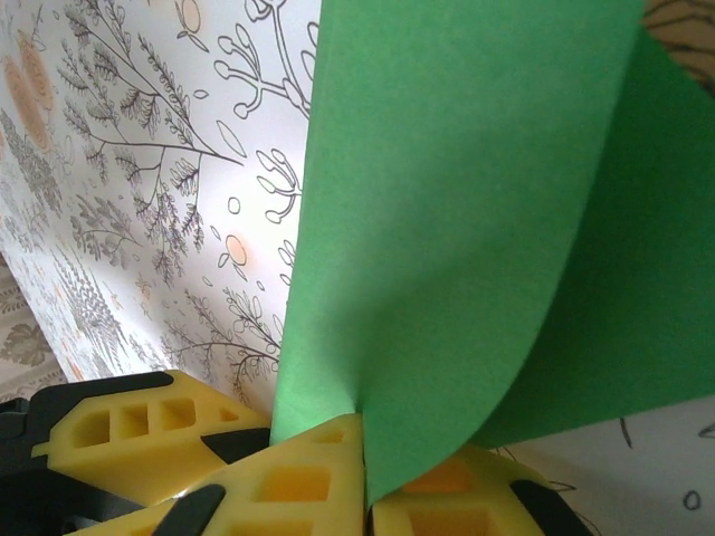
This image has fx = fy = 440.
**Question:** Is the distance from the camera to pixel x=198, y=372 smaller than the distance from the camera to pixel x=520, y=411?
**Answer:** No

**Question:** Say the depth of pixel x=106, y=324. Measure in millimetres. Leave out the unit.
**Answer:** 277

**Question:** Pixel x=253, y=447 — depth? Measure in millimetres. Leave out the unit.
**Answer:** 143

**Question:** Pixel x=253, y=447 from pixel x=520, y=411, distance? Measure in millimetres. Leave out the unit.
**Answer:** 105

